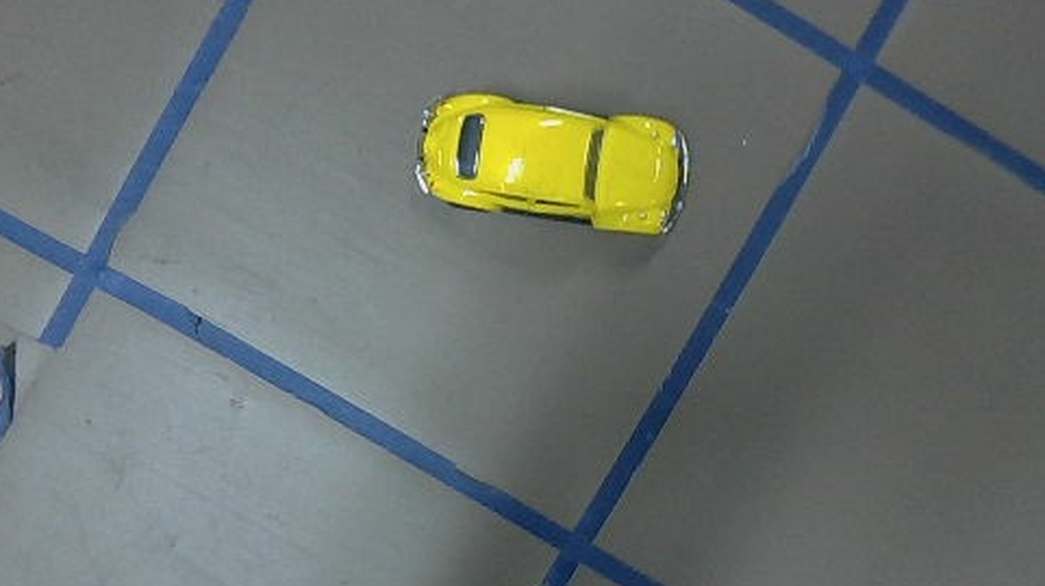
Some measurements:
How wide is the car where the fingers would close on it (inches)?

About 1.7 inches.

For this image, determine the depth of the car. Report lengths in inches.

About 15.6 inches.

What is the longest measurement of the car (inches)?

About 4.3 inches.

